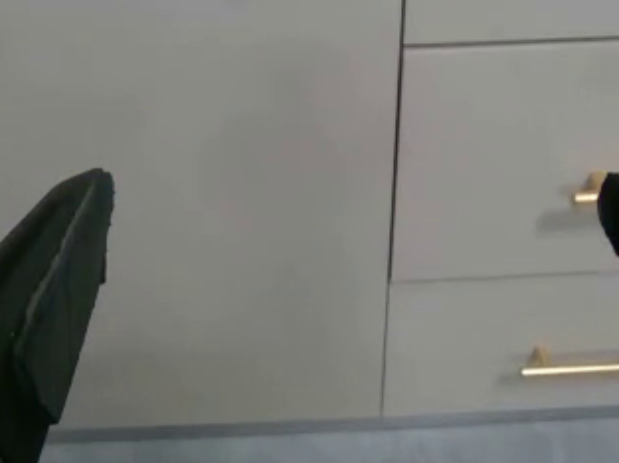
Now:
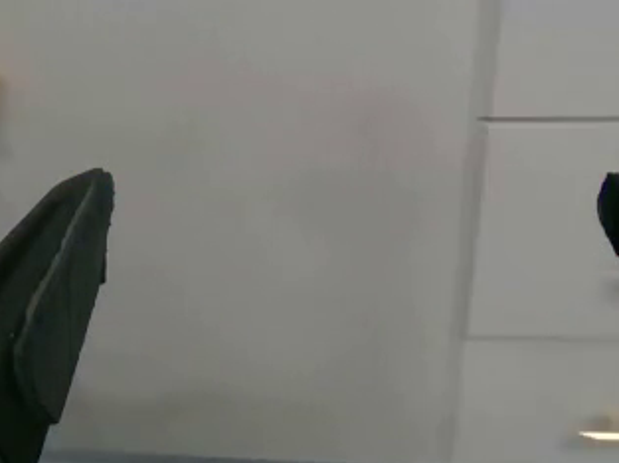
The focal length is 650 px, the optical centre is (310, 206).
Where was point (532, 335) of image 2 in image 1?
[465, 277]
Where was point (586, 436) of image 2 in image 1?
[523, 373]
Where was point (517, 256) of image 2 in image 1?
[446, 195]
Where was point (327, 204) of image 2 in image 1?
[239, 149]
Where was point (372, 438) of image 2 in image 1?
[306, 393]
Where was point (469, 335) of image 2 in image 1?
[400, 281]
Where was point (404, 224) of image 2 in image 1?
[325, 167]
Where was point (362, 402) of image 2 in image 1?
[293, 358]
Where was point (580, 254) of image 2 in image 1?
[511, 189]
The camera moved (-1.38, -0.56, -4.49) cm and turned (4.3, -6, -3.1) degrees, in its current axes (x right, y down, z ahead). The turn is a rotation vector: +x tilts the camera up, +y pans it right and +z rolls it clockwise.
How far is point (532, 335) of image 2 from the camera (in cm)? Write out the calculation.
Same point in image 1: (465, 277)
Lens distortion: small
Corrected for the turn = (465, 277) rotated by (-4.3, 6, 3.1) degrees = (536, 340)
Parallax in y = 340 - 335 = 5 px, too small to triangulate
Estimated depth: about 57.3 cm
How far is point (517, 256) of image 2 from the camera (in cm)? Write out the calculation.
Same point in image 1: (446, 195)
Lens distortion: small
Corrected for the turn = (446, 195) rotated by (-4.3, 6, 3.1) degrees = (518, 254)
Parallax in y = 254 - 256 = -2 px, too small to triangulate
Estimated depth: about 51.8 cm
